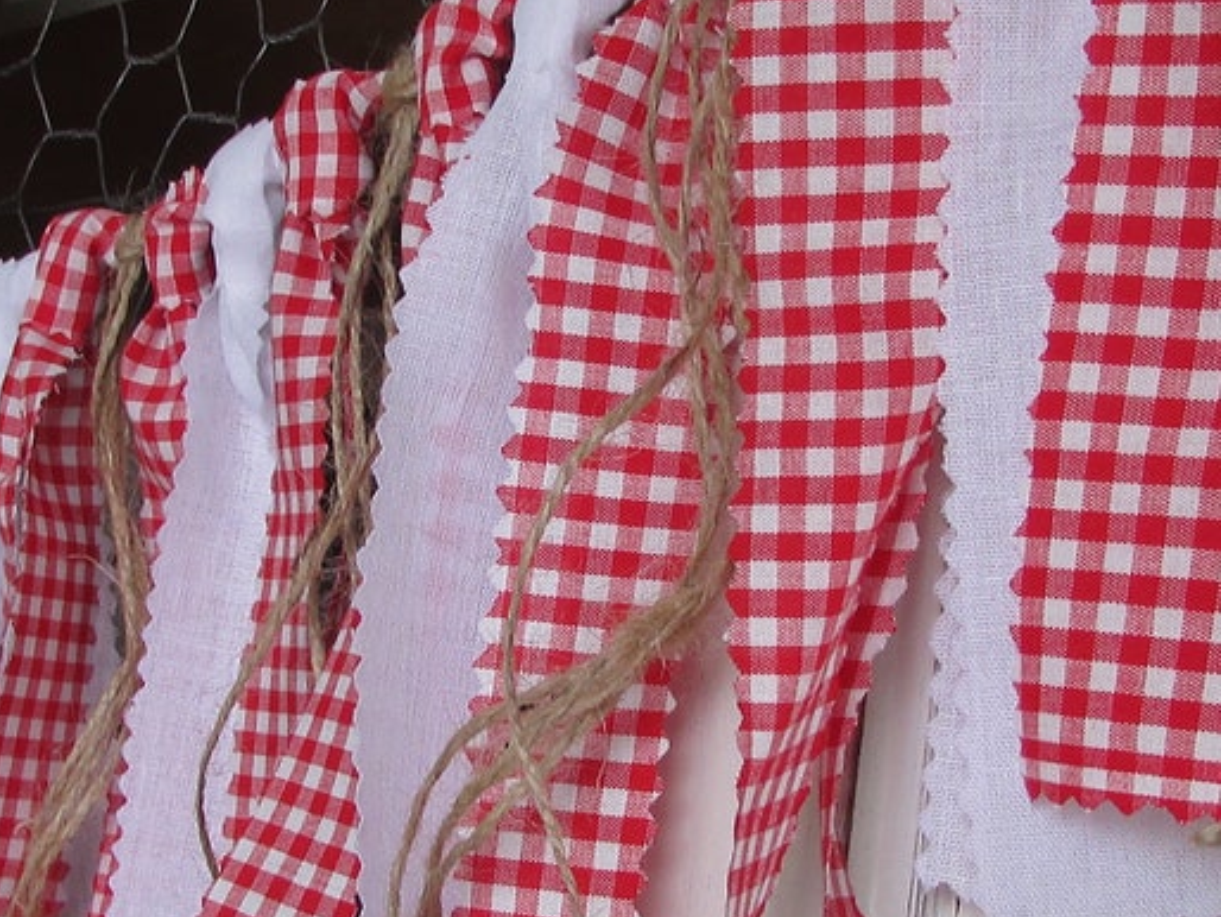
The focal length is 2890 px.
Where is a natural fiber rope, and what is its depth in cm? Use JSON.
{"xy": [348, 412], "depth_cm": 51.2}
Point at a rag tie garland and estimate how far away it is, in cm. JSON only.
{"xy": [583, 566], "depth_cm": 43.7}
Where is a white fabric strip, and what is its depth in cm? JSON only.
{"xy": [459, 419], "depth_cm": 46.2}
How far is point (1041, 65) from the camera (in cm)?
41.4
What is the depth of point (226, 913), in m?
0.484
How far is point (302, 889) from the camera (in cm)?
48.5
